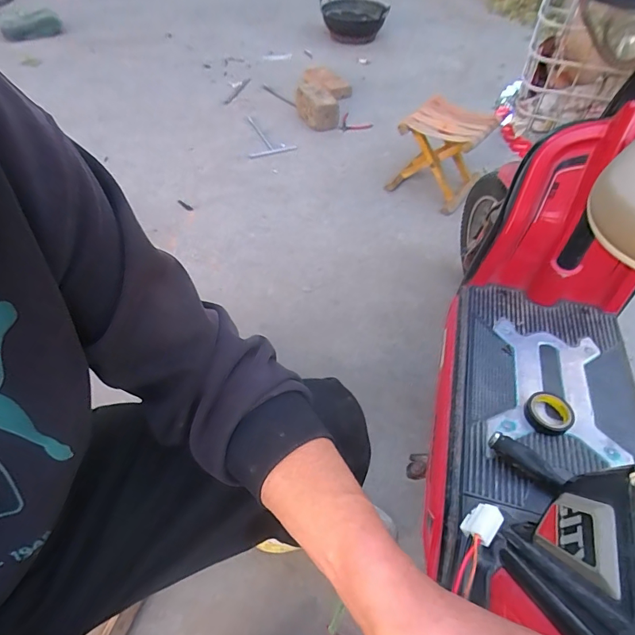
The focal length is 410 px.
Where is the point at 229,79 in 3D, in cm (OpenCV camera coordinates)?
(-38.2, -103.9, 185.5)

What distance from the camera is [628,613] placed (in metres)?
0.269

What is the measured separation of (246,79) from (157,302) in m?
1.908

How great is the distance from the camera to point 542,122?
28.23 inches

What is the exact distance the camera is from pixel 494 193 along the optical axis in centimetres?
99.0

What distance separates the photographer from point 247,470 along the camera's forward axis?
0.983ft

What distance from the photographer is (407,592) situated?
211 mm

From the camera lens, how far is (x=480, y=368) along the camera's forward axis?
633 mm

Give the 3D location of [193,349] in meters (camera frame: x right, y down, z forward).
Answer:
(-0.089, 0.023, 0.298)

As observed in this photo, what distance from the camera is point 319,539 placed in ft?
0.838

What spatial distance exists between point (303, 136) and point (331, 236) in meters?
0.567

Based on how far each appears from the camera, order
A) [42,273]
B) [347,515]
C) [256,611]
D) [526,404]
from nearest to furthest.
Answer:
[42,273], [347,515], [526,404], [256,611]

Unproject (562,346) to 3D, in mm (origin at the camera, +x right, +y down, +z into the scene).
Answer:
(403, 48, 663)

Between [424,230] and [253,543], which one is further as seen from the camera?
[424,230]

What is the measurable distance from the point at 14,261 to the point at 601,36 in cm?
64.1

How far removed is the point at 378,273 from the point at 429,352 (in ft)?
1.004

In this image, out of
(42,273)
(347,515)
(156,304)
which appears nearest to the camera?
(42,273)

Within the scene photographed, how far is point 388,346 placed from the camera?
3.494 ft

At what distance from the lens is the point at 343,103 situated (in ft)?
5.767

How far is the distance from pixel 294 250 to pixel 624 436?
95.3cm

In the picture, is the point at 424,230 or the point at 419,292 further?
the point at 424,230

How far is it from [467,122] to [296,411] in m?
1.360

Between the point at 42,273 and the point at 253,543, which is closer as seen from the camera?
the point at 42,273
